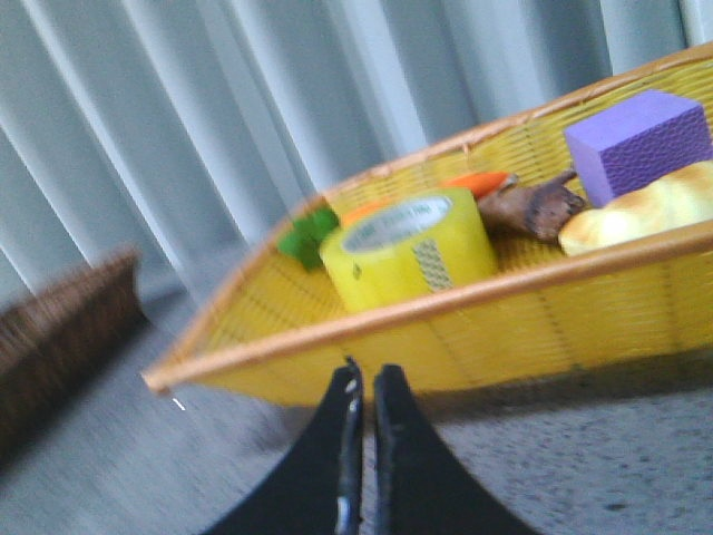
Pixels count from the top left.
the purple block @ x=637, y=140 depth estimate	306 millimeters
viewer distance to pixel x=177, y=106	705 millimeters
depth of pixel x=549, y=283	193 millimeters
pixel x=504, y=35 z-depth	592 millimeters
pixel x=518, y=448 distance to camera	226 millimeters
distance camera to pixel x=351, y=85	681 millimeters
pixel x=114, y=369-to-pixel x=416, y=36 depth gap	97 millimeters
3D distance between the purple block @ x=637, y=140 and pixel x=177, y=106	572 millimeters
